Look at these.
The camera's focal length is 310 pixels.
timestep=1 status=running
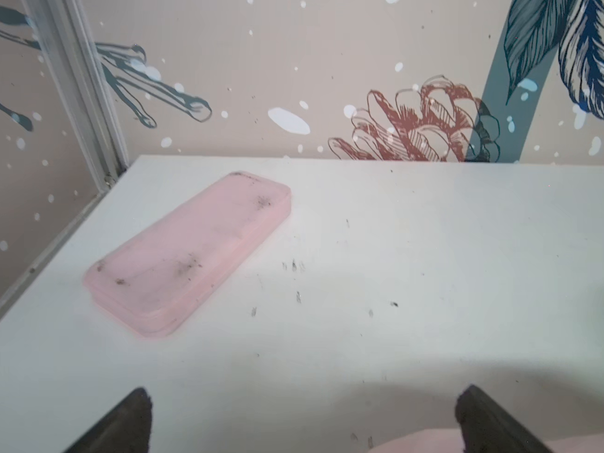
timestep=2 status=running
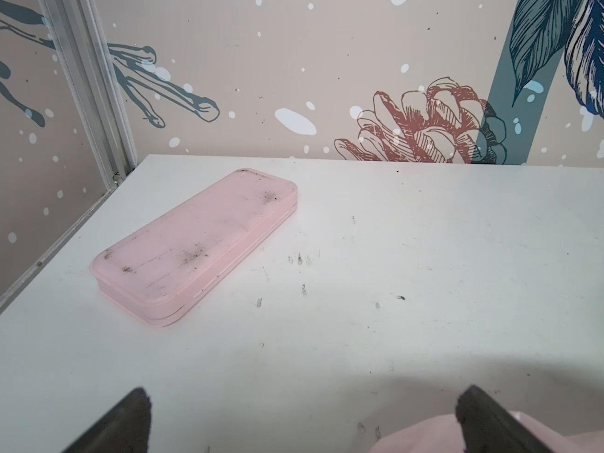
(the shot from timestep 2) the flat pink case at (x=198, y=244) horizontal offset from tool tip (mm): left: 89
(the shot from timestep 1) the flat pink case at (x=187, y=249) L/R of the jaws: left
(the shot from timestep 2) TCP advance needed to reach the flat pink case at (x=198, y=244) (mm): 174
